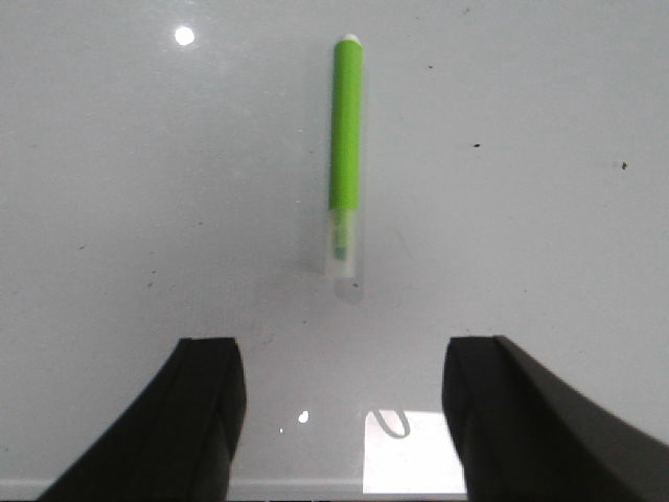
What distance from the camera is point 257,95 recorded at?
29.0cm

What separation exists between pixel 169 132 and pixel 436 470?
0.23 m

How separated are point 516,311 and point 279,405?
133mm

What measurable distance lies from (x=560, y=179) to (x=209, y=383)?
0.812ft

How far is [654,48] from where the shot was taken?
298mm

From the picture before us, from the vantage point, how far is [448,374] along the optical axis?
4.34 inches

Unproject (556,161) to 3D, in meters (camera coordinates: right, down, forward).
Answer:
(0.124, -0.043, 0.286)

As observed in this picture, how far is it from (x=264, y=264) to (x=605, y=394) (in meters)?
0.19

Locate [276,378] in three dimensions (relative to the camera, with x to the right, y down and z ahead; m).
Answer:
(-0.028, 0.072, 0.266)

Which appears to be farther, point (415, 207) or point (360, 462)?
point (415, 207)

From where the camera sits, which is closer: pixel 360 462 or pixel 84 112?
pixel 360 462

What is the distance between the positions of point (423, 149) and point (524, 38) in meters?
0.09

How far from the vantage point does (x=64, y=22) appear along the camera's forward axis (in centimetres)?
29.6

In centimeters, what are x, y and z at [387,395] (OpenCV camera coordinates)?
(2.9, 8.1, 26.6)

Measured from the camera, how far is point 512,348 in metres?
0.10

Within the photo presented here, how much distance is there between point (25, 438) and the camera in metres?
0.26

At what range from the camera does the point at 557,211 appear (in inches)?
11.08

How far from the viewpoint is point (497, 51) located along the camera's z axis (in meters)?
0.30

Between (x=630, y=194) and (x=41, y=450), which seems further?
(x=630, y=194)

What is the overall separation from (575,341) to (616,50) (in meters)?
0.17

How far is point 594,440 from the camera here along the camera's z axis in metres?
0.07
